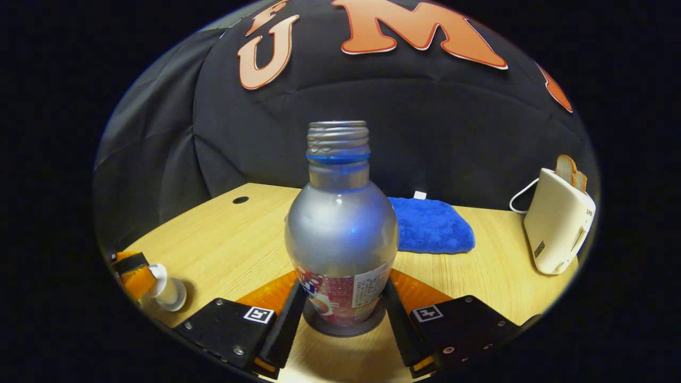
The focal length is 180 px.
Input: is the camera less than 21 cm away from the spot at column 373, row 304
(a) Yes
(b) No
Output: a
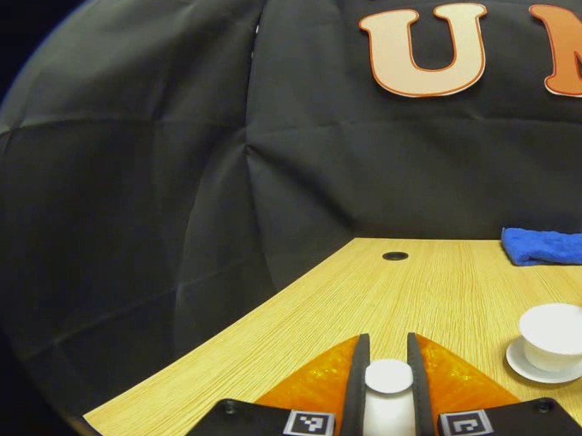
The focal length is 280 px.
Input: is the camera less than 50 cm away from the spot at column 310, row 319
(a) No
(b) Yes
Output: b
